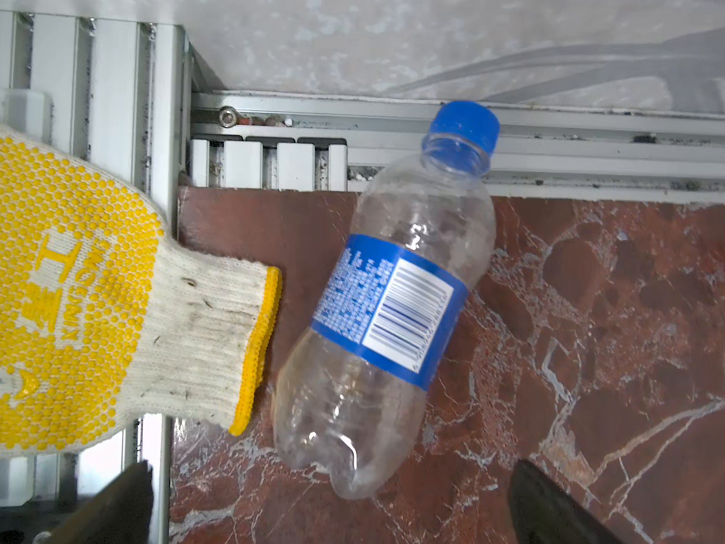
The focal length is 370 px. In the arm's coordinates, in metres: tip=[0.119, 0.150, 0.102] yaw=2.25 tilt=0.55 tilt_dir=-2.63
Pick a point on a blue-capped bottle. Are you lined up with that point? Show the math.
Blue-capped bottle: at (355, 377)
Spot straight below the gripper: (314, 429)
Gap right in the image ~ 0.015 m
Gap up in the image ~ 0.019 m
Image right, in the arm's axes = (cos(yaw), sin(yaw)) = (cos(2.25), sin(2.25)) = (-0.628, 0.778)
Image up, in the arm's axes = (-sin(yaw), cos(yaw)) = (-0.778, -0.628)
Move = gap right * image right + gap up * image up = 0.015 * (-0.628, 0.778) + 0.019 * (-0.778, -0.628) = (-0.024, 0.000) m
Target = tip + move = (0.119, 0.150) + (-0.024, 0.000) = (0.095, 0.150) m
Length of the move = sqrt((-0.024)**2 + 0.000**2) = 0.024 m
Lined up (within 0.02 m)? 0.024 >= 0.02, so no
